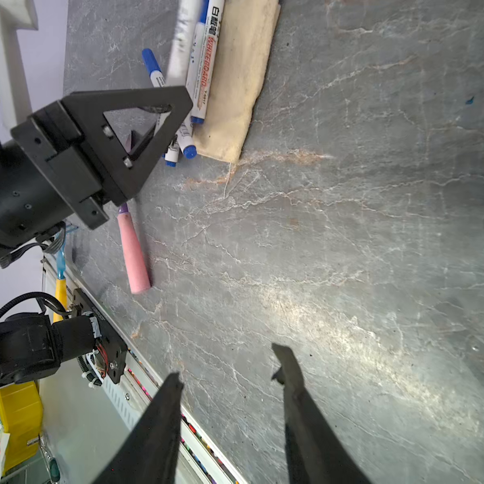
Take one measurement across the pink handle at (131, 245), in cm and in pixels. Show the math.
Physical size ≈ 9.9 cm
Opposite edges: (124, 213), (141, 292)
Size in the image = √((141 − 124)² + (292 − 213)²) = 81 px
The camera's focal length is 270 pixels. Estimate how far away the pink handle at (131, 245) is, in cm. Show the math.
Depth = focal length × physical size ÷ size in the image = 270 × 9.9 ÷ 81 = 33.0 cm
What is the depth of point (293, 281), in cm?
22.6
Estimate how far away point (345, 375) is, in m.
0.201
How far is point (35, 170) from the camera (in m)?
0.169
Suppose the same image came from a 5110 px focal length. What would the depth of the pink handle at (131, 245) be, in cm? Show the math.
Depth = focal length × physical size ÷ size in the image = 5110 × 9.9 ÷ 81 = 624.6 cm
